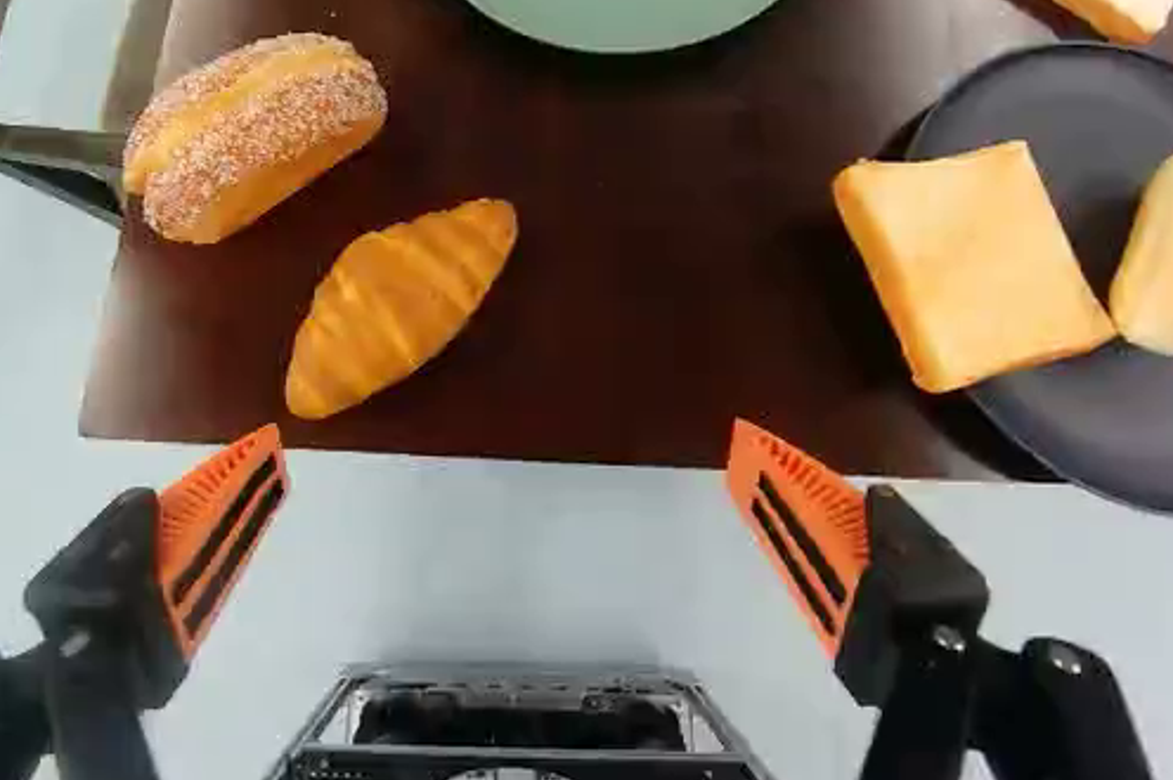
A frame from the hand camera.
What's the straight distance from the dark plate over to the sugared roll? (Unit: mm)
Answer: Just about 436 mm.
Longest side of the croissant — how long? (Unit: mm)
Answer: Best guess, 137 mm.
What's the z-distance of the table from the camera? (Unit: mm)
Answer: I'd say 301 mm.
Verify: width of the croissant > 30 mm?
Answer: yes
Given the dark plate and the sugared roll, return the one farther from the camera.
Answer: The dark plate.
